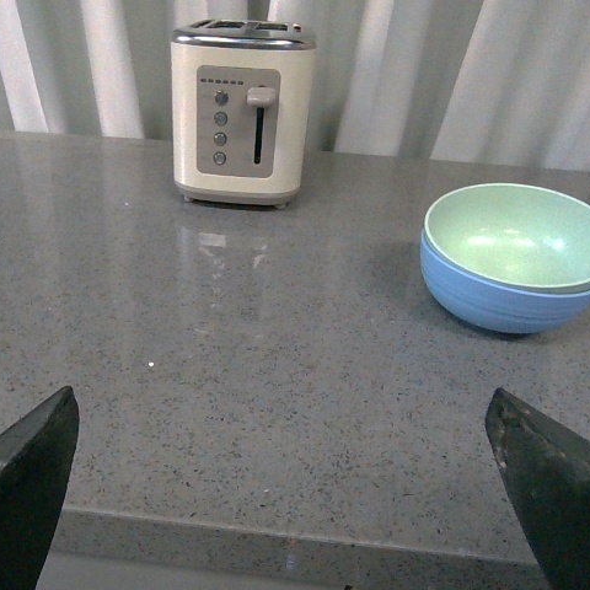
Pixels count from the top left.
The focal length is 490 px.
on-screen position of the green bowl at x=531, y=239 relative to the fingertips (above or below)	Above.
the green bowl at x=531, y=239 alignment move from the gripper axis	Right 25.2 centimetres; down 9.5 centimetres.
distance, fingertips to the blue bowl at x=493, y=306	31.2 centimetres.
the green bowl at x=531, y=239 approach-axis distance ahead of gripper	31.6 centimetres.
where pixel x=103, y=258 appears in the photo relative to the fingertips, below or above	Above.
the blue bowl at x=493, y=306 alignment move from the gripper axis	Right 18.2 centimetres; down 11.1 centimetres.
